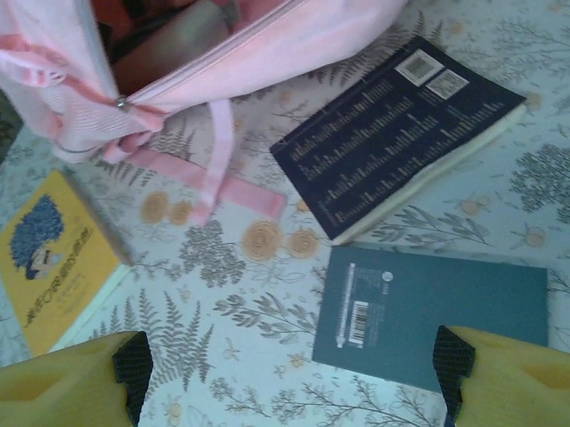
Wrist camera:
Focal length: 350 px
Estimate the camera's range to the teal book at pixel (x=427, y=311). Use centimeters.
I'd say 24.2 centimeters.
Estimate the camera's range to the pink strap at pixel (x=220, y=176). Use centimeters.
I'd say 35.4 centimeters.
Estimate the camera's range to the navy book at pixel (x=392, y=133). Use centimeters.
I'd say 30.6 centimeters.
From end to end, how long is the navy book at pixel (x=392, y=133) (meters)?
Looks like 0.183 meters.
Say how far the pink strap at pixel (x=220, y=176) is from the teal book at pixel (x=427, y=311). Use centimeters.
About 22.7 centimeters.
